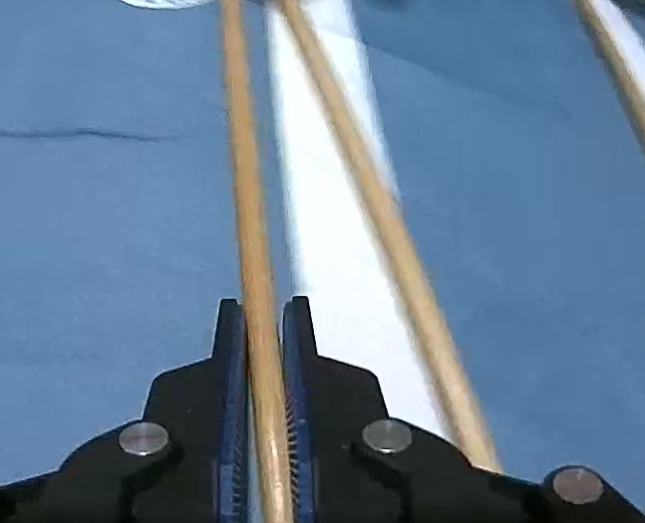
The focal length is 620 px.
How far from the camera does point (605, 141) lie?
191mm

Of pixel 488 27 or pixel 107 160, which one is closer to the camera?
pixel 107 160

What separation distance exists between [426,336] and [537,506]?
7.2cm

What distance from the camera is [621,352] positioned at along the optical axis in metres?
0.150

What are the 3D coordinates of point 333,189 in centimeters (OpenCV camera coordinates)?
(0.3, -1.9, 16.0)

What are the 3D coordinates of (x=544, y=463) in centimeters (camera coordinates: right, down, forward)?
(5.2, 4.8, 13.2)

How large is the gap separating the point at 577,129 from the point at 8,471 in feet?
0.626

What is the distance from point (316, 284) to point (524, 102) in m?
0.102

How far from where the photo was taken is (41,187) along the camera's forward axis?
0.144 meters

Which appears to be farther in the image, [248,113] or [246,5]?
[246,5]

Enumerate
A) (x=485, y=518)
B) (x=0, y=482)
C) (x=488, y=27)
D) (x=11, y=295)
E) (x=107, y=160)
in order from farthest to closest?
(x=488, y=27), (x=107, y=160), (x=11, y=295), (x=0, y=482), (x=485, y=518)

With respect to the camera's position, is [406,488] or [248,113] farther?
[248,113]

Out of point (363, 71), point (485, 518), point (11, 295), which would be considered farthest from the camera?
point (363, 71)

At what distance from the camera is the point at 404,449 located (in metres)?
0.080

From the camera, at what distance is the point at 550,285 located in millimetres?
157

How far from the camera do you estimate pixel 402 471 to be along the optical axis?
75mm

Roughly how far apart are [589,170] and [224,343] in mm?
133

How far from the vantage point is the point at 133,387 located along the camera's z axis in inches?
4.91

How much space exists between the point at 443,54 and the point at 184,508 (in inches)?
6.77

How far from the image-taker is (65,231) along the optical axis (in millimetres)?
139

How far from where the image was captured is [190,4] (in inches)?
7.43

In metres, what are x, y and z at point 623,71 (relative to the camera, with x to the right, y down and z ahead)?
(0.119, -0.069, 0.211)

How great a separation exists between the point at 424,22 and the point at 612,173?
3.34 inches
